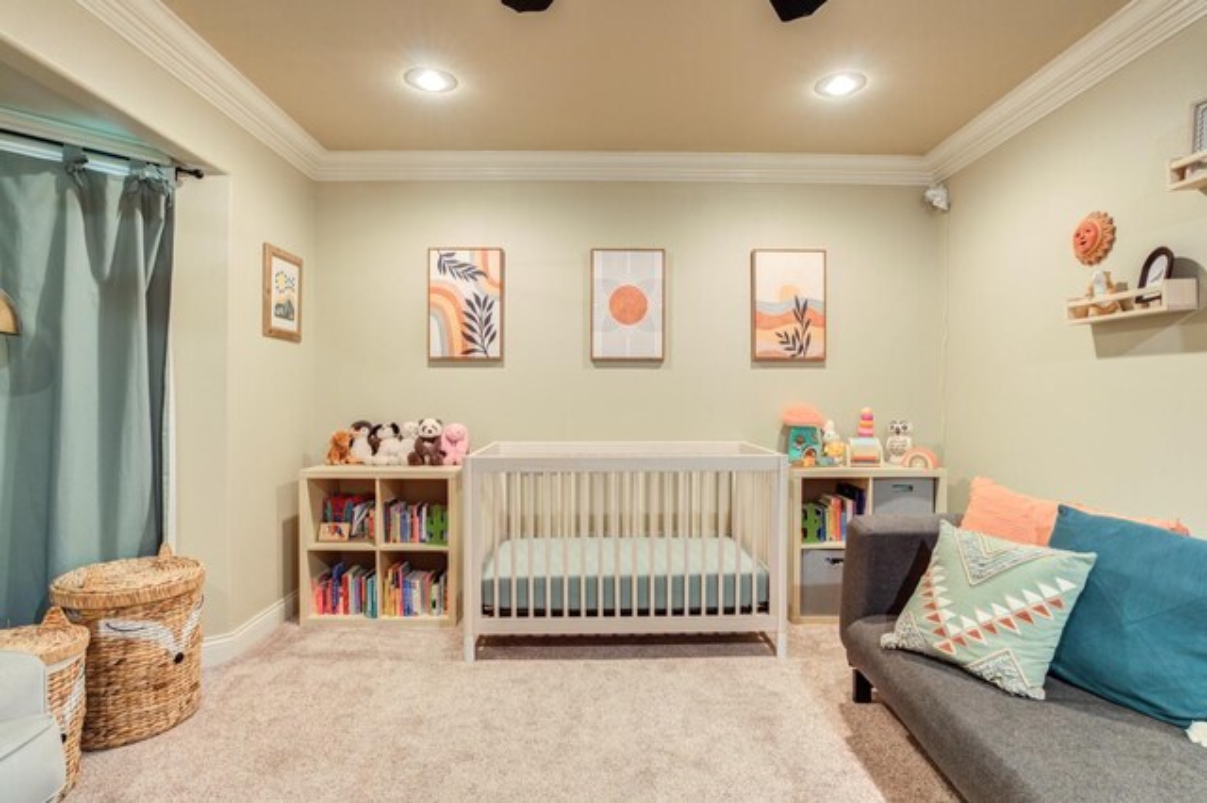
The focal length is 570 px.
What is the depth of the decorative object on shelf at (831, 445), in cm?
296.1
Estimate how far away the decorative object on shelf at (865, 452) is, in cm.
287.6
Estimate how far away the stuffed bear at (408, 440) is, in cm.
292.9
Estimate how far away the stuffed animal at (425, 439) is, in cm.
285.2
